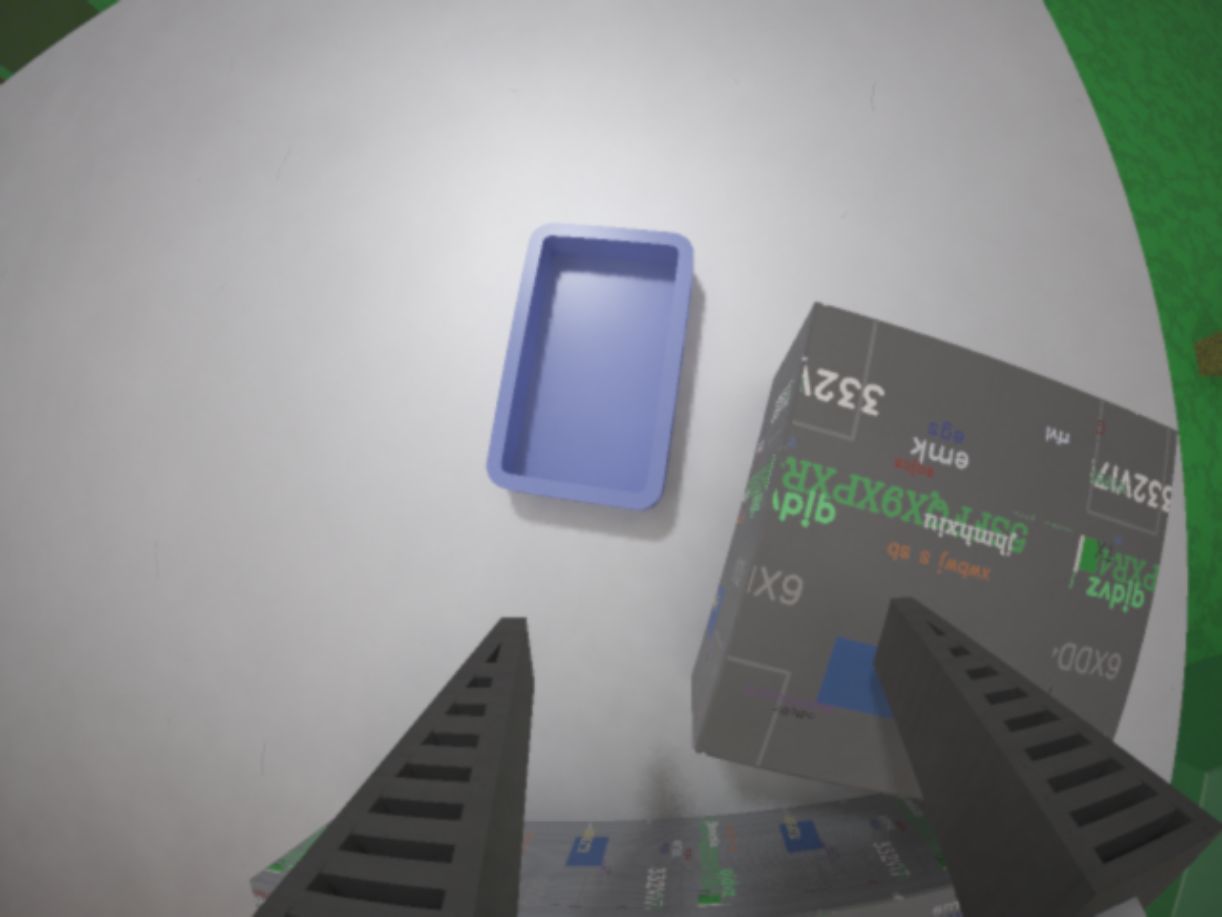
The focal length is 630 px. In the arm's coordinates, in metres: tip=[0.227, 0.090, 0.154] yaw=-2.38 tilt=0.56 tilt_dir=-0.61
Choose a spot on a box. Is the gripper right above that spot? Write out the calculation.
Box: pixel (934, 520)
Going straight down, the gripper lands at: (701, 594)
Gap right in the picture ≈ 0.050 m
Gap up in the picture ≈ 0.021 m
Picture right, in the arm's axes = (cos(yaw), sin(yaw)) = (cos(-2.38), sin(-2.38)) = (-0.724, -0.690)
Picture up, in the arm's axes = (-sin(yaw), cos(yaw)) = (0.690, -0.724)
Move = gap right * picture right + gap up * picture up = 0.050 * (-0.724, -0.690) + 0.021 * (0.690, -0.724) = (-0.022, -0.050) m
Target = tip + move = (0.227, 0.090) + (-0.022, -0.050) = (0.205, 0.040) m
Length of the move = sqrt((-0.022)^2 + (-0.050)^2) = 0.055 m
Lined up (within 0.02 m)? 0.055 >= 0.02, so no
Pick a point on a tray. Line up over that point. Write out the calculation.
Tray: pixel (592, 365)
Going straight down, the gripper lands at: (701, 594)
Gap right in the picture ≈ -0.034 m
Gap up in the picture ≈ 0.078 m
Picture right, in the arm's axes = (cos(yaw), sin(yaw)) = (cos(-2.38), sin(-2.38)) = (-0.724, -0.690)
Picture up, in the arm's axes = (-sin(yaw), cos(yaw)) = (0.690, -0.724)
Move = gap right * picture right + gap up * picture up = -0.034 * (-0.724, -0.690) + 0.078 * (0.690, -0.724) = (0.078, -0.033) m
Target = tip + move = (0.227, 0.090) + (0.078, -0.033) = (0.305, 0.057) m
Length of the move = sqrt(0.078^2 + (-0.033)^2) = 0.085 m
Already lined up (within 0.02 m)? 0.085 >= 0.02, so no
